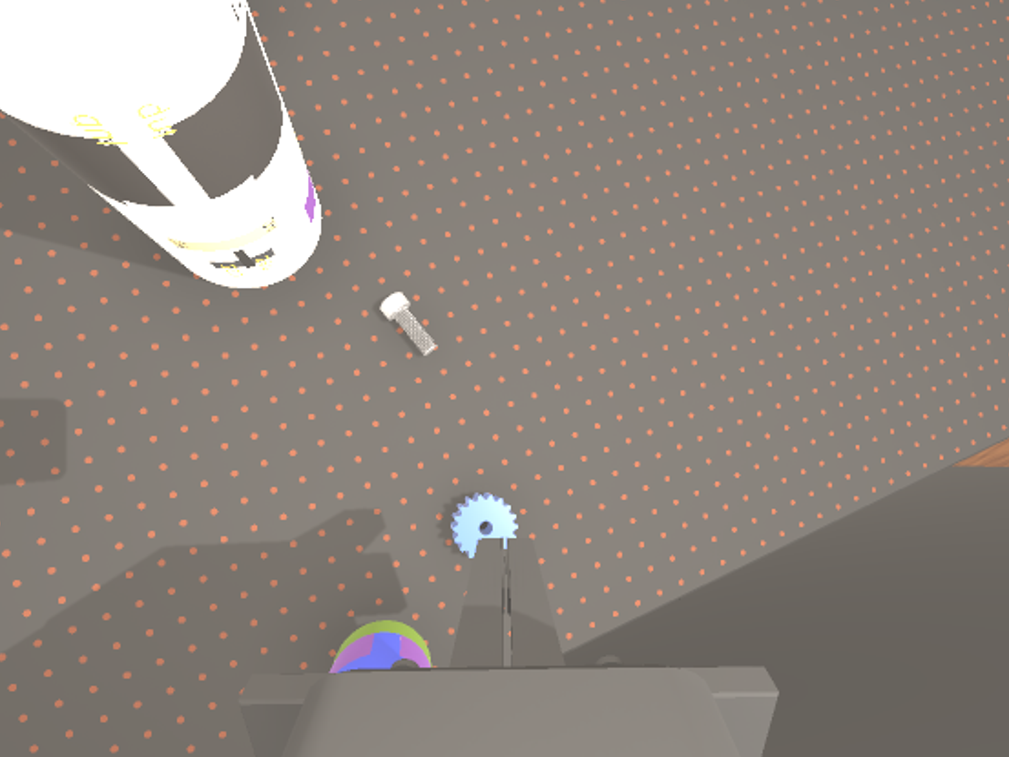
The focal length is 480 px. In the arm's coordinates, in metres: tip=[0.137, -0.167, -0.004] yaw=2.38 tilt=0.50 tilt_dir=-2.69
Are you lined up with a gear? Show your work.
Gear: at (477, 515)
Where the gripper would land: (471, 515)
Error right in the picture: about 0.003 m
Error up in the picture: about 0.000 m
Picture right, in the arm's axes = (cos(yaw), sin(yaw)) = (cos(2.38), sin(2.38)) = (-0.724, 0.690)
Picture up, in the arm's axes = (-sin(yaw), cos(yaw)) = (-0.690, -0.724)
Move = error right * picture right + error up * picture up = 0.003 * (-0.724, 0.690) + 0.000 * (-0.690, -0.724) = (-0.002, 0.002) m
New position = tip + move = (0.137, -0.167) + (-0.002, 0.002) = (0.135, -0.165) m
Distance to move = sqrt((-0.002)^2 + 0.002^2) = 0.003 m
Lined up (within 0.02 m)? 0.003 < 0.02, so yes
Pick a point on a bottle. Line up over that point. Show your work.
Bottle: at (143, 104)
Where the gripper would land: (471, 515)
Error right in the picture: about -0.087 m
Error up in the picture: about 0.107 m
Picture right, in the arm's axes = (cos(yaw), sin(yaw)) = (cos(2.38), sin(2.38)) = (-0.724, 0.690)
Picture up, in the arm's axes = (-sin(yaw), cos(yaw)) = (-0.690, -0.724)
Move = error right * picture right + error up * picture up = -0.087 * (-0.724, 0.690) + 0.107 * (-0.690, -0.724) = (-0.011, -0.137) m
New position = tip + move = (0.137, -0.167) + (-0.011, -0.137) = (0.126, -0.304) m
Distance to move = sqrt((-0.011)^2 + (-0.137)^2) = 0.137 m
Already lined up (within 0.02 m)? 0.137 >= 0.02, so no
